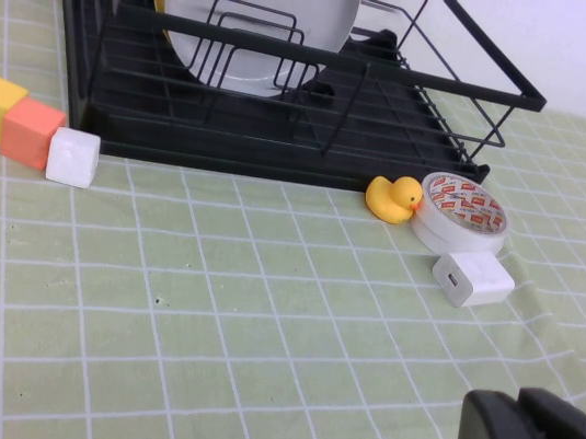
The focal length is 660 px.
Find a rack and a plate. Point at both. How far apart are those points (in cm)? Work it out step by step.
Rack: pixel (364, 120), depth ≈ 70.9 cm
Plate: pixel (325, 21), depth ≈ 66.1 cm
Difference in the image plane ≈ 9.9 cm
Depth difference = 70.9 - 66.1 = 4.8 cm
Straight-line distance = sqrt(difference in the image plane^2 + depth difference^2) = sqrt(9.9^2 + 4.8^2) = 11.0 cm
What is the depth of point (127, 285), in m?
0.464
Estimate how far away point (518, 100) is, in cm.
63.2
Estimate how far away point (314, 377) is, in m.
0.464
